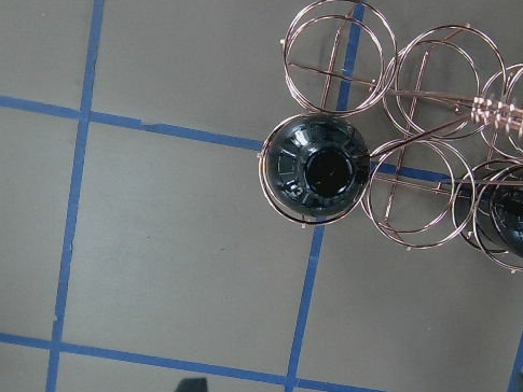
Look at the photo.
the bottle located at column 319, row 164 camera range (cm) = 24
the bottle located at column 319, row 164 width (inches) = 3
